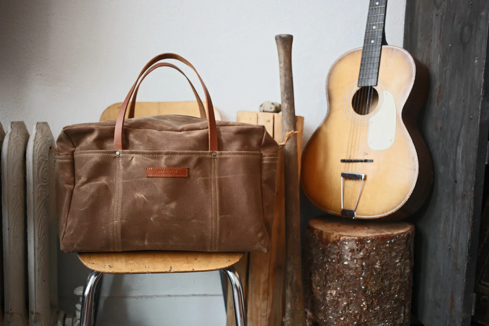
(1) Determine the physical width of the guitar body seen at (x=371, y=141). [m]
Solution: 0.312 m.
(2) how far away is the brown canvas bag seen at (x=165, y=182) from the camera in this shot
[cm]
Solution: 106.3 cm.
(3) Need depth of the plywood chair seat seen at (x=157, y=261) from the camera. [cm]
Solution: 106.4 cm.
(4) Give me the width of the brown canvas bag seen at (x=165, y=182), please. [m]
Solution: 0.492 m.
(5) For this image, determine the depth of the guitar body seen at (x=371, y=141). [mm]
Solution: 1310 mm.
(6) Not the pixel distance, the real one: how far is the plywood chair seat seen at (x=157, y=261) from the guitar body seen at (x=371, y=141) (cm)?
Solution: 65.7 cm.
